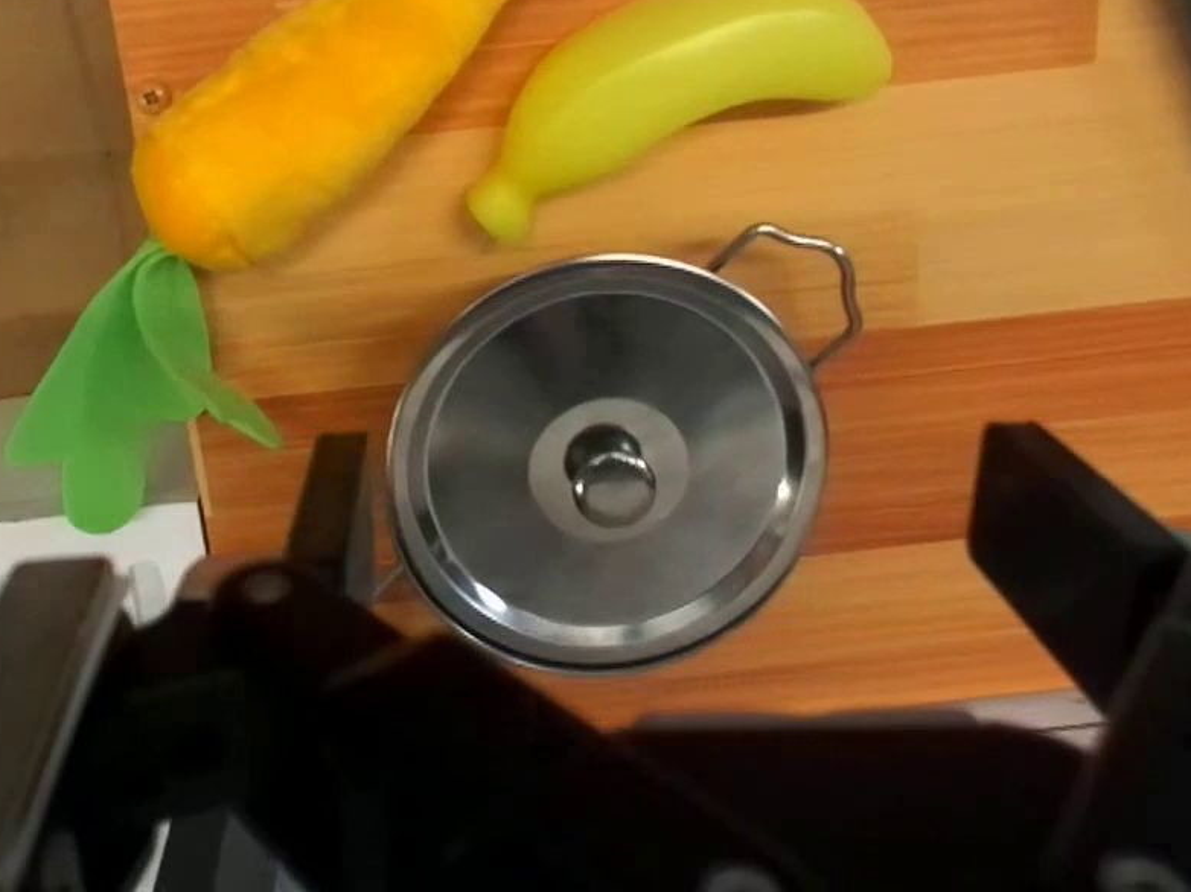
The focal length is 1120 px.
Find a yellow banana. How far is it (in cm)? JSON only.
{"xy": [689, 78], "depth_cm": 23.7}
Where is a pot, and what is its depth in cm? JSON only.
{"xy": [846, 291], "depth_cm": 27.0}
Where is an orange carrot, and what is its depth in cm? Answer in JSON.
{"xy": [338, 86], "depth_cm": 22.7}
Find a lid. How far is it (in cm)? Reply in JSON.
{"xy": [504, 405], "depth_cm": 25.8}
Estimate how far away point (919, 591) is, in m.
0.301
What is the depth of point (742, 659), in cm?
30.5
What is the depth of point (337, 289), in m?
0.271
